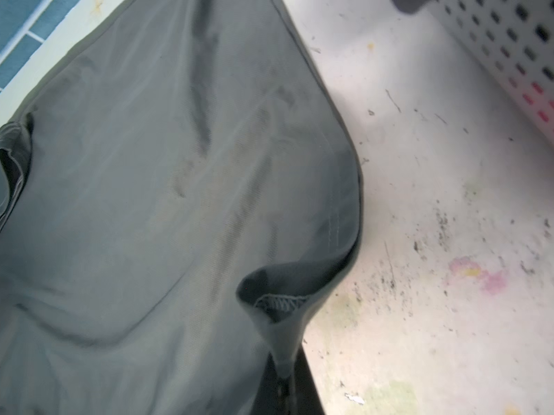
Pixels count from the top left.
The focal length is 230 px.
(1) distance camera point (19,197)
1. 327 mm
2. 215 mm
Solution: 1
(2) distance camera point (63,207)
1. 285 mm
2. 578 mm
Solution: 1
(3) distance camera point (322,144)
1. 172 mm
2. 90 mm
3. 329 mm
Solution: 1
(4) distance camera point (187,326)
1. 77 mm
2. 124 mm
3. 319 mm
4. 199 mm
Solution: 4
